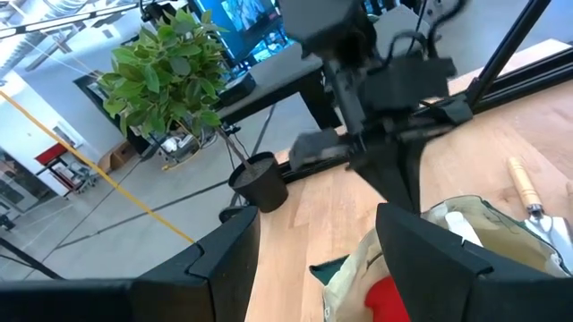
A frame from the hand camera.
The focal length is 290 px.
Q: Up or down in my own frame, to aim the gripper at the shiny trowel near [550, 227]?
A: down
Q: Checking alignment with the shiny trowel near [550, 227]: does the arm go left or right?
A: right
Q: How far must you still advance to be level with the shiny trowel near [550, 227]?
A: 19.1 cm
